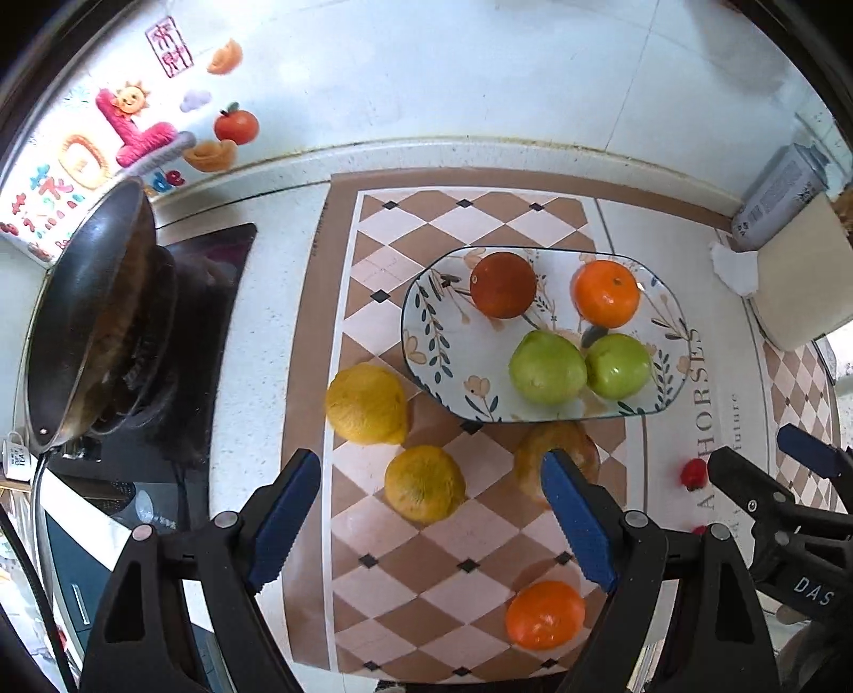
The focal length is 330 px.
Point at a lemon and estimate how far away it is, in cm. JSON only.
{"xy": [367, 404], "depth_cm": 22.0}
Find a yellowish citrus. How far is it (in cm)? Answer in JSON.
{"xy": [424, 484], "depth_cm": 20.6}
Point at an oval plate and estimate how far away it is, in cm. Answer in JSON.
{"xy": [426, 341], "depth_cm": 27.6}
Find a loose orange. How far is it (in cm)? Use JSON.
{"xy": [544, 613], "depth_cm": 18.0}
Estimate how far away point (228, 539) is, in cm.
6.2
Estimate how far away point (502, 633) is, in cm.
21.2
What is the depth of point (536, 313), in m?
0.287
